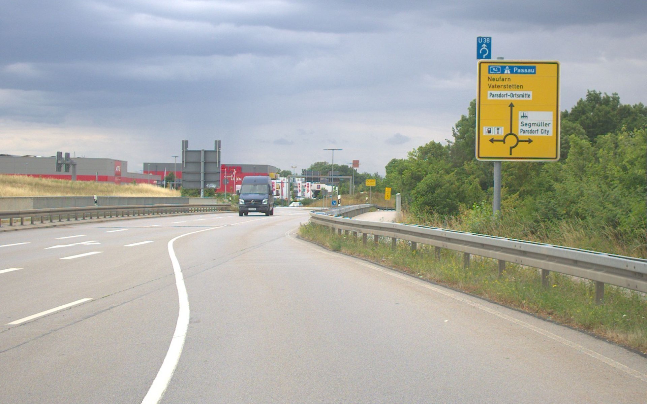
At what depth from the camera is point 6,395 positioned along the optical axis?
8660 mm

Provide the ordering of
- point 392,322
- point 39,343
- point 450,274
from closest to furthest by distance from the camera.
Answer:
point 39,343
point 392,322
point 450,274

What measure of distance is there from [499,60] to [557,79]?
1.67 m

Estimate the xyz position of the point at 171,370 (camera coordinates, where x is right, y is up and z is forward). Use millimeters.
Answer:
(-1258, -1440, 9712)

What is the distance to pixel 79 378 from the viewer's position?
9203mm

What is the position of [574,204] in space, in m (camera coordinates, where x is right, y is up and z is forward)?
(6.16, -0.15, 28.11)

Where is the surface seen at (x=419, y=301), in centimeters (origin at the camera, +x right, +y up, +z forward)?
(131, -138, 1541)

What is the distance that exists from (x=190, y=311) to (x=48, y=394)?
575 centimetres

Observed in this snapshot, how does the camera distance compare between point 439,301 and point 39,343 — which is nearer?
point 39,343

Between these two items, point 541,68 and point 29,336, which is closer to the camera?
point 29,336

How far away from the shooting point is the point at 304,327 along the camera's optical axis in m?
12.7

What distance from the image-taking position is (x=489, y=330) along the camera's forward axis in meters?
12.4

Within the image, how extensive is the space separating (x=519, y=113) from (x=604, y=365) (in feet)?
74.3

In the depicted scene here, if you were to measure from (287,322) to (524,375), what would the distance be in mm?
4196

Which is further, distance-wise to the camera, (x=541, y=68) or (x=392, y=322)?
(x=541, y=68)

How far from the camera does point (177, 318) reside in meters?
13.4

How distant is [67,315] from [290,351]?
13.5ft

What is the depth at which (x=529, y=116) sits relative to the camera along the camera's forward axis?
32092 millimetres

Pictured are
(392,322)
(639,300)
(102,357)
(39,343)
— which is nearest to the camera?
(102,357)

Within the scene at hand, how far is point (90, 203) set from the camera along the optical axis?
5937cm

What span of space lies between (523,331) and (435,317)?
5.11 feet

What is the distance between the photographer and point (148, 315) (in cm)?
1381

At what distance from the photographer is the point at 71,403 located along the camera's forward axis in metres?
8.18
